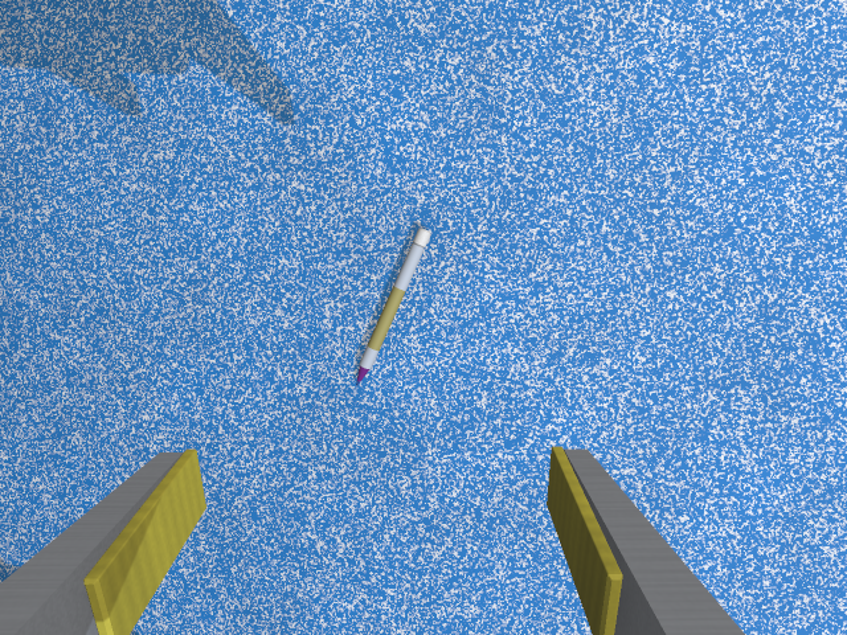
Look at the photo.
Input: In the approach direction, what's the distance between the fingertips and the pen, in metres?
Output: 0.180 metres more.
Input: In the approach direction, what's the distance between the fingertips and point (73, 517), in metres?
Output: 0.185 metres more.
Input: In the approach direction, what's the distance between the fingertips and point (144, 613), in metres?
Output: 0.162 metres more.
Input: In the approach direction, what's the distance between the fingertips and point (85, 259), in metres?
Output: 0.224 metres more.
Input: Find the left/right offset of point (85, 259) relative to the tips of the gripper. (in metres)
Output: Best guess: 0.201 metres left.
